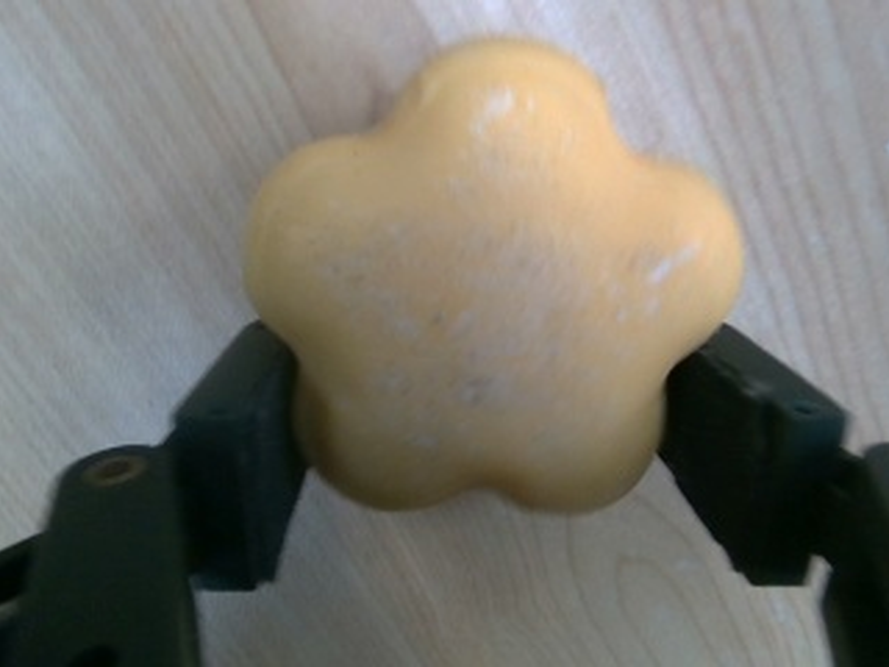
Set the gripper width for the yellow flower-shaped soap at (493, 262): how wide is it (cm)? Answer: 5.9
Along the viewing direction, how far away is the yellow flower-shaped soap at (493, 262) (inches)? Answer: 2.8
